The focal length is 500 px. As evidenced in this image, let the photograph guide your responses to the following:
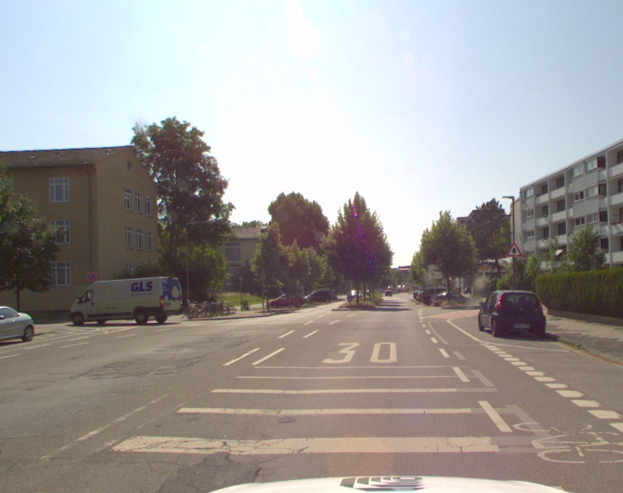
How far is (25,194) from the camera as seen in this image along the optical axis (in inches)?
1852

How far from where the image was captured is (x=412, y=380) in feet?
26.5

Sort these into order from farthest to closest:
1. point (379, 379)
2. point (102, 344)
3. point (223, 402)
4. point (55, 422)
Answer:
1. point (102, 344)
2. point (379, 379)
3. point (223, 402)
4. point (55, 422)

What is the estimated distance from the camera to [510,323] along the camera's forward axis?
14.7 m

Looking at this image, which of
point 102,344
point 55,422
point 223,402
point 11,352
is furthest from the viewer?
point 102,344

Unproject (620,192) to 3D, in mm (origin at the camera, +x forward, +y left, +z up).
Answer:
(43620, -28604, 4941)

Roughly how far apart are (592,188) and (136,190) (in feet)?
150

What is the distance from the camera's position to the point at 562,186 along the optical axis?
57.1 meters

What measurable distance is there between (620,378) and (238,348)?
935 cm

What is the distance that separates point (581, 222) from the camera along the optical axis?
50.2 metres

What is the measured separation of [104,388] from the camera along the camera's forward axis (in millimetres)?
8659

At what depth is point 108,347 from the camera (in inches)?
628

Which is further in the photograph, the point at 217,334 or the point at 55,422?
the point at 217,334

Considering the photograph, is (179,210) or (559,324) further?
(179,210)

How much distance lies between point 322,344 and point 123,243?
39.8 metres

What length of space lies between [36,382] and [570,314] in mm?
19740

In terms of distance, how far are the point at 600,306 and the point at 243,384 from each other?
1454 centimetres

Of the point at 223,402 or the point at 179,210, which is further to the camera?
the point at 179,210

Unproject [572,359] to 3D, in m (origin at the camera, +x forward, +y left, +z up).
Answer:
(9.98, -5.60, -2.36)

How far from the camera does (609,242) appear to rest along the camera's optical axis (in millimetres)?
44839

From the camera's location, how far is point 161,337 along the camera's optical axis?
18660mm

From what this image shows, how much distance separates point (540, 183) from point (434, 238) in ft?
85.4

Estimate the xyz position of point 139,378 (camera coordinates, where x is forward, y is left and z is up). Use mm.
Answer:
(9517, 3069, -2405)
